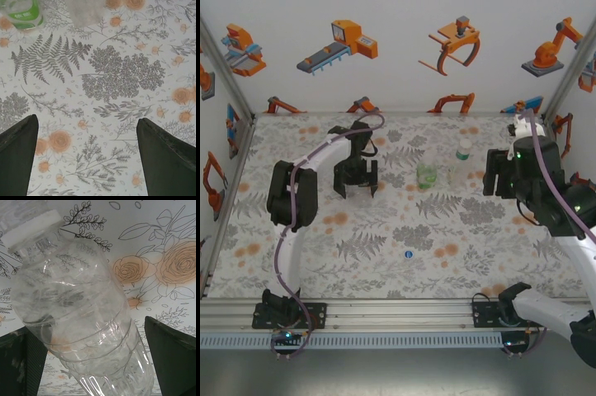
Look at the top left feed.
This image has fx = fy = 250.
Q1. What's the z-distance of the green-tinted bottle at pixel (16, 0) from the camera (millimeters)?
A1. 350 millimeters

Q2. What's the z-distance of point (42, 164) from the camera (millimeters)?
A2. 456 millimeters

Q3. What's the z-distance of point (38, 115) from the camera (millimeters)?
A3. 461 millimeters

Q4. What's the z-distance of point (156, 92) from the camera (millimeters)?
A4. 460 millimeters

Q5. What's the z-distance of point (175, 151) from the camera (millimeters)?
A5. 91 millimeters

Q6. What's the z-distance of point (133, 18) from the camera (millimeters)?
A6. 468 millimeters

